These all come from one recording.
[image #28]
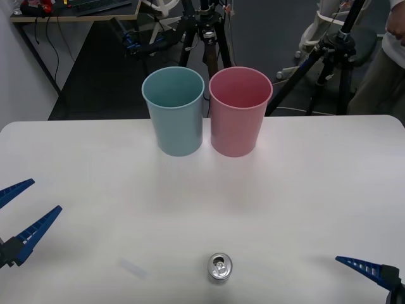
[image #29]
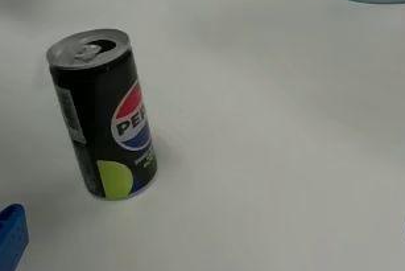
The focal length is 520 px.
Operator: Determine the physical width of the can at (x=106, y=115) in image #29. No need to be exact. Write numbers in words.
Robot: two inches
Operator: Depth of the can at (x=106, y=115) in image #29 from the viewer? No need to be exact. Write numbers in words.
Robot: twelve inches
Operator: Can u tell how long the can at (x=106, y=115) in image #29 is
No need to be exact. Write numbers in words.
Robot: four inches
